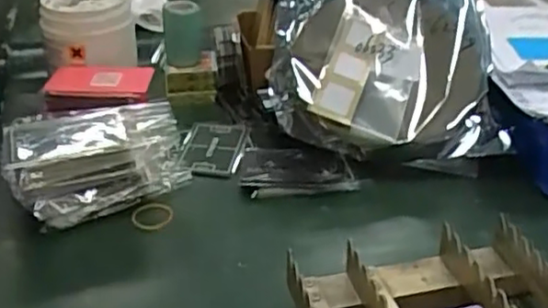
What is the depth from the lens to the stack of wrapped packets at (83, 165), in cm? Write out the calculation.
Opposite edges: (5, 181), (179, 133)
Physical size parallel to the image plane ≈ 15.0 cm
Size in the image = √((179 - 5)² + (181 - 133)²) = 180 px
Focal length ≈ 670 px
Depth = focal length · physical size / size in the image = 670 · 15.0 / 180 = 55.8 cm
